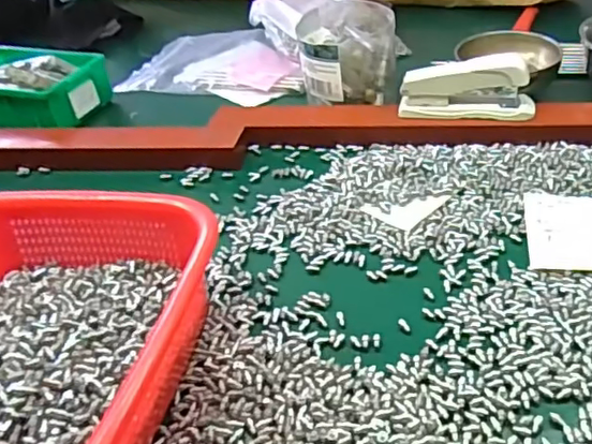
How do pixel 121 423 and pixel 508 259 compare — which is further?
pixel 508 259

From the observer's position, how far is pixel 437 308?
0.410 metres

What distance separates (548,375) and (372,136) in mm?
306

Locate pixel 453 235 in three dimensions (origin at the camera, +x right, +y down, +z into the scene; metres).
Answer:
(0.121, 0.010, 0.464)

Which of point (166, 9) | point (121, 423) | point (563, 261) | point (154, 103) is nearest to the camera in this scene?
point (121, 423)

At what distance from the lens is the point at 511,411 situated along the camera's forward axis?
0.338 meters

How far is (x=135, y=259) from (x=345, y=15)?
0.398 meters

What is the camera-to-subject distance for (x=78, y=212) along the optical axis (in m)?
0.455

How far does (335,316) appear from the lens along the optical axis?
42.0cm

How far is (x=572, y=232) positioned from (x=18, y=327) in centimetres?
37.3

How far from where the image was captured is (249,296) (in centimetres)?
44.9

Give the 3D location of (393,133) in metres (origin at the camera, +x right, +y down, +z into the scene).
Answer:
(0.094, -0.085, 0.584)

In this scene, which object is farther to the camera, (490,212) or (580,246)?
(490,212)

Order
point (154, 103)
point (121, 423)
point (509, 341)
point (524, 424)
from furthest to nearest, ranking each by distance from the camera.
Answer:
point (154, 103)
point (509, 341)
point (524, 424)
point (121, 423)

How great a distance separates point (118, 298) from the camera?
429 millimetres

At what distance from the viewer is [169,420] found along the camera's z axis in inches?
14.72

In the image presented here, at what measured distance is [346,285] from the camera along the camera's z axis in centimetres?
44.5

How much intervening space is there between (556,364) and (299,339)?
16.1 centimetres

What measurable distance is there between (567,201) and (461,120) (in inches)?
5.31

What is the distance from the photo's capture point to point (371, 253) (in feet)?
1.527

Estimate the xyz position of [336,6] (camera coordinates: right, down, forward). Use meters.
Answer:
(0.048, -0.251, 0.717)

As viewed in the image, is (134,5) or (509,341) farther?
(134,5)
